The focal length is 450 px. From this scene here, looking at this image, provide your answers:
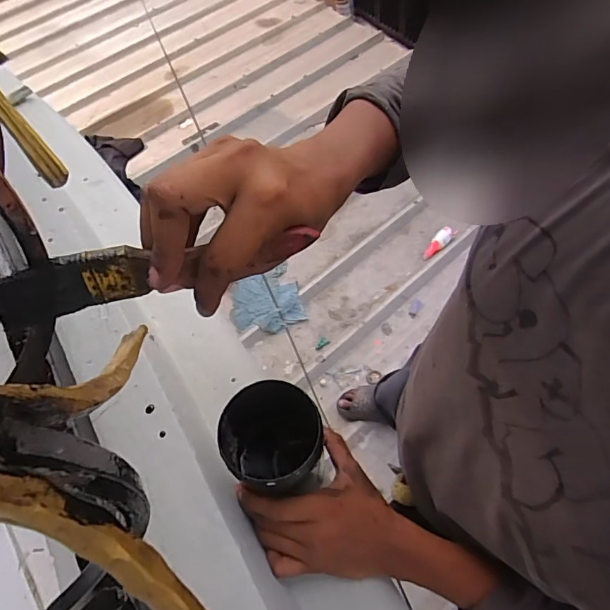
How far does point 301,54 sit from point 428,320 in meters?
1.792

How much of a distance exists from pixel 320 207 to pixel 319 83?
241.8cm

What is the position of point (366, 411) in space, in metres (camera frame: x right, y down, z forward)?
(0.194, 0.334, 1.429)

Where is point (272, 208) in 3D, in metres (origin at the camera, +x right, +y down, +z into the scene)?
(-0.016, -0.048, 0.225)

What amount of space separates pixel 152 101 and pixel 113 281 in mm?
2591

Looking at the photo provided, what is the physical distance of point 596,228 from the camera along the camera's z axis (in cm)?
24.7

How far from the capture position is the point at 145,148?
7.291 feet

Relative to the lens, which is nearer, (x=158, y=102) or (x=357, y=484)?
(x=357, y=484)

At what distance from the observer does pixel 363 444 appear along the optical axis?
4.722ft

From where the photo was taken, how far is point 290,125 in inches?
88.18

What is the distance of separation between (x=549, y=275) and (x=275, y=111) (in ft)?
7.455

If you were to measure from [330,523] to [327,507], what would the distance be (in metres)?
0.012

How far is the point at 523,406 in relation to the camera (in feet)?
0.974

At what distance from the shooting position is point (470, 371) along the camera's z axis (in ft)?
1.147

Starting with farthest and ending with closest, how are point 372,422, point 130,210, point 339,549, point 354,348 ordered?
point 354,348 → point 372,422 → point 130,210 → point 339,549

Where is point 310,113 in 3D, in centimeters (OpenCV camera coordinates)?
(2.7, -96.9, 229.9)

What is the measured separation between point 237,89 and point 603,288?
8.379ft

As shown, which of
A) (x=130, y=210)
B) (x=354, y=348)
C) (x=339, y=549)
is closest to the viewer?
(x=339, y=549)

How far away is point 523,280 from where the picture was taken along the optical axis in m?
0.288

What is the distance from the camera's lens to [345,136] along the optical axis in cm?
34.1

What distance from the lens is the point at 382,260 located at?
187.2 centimetres

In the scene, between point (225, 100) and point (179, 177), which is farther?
point (225, 100)

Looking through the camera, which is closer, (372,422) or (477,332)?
(477,332)
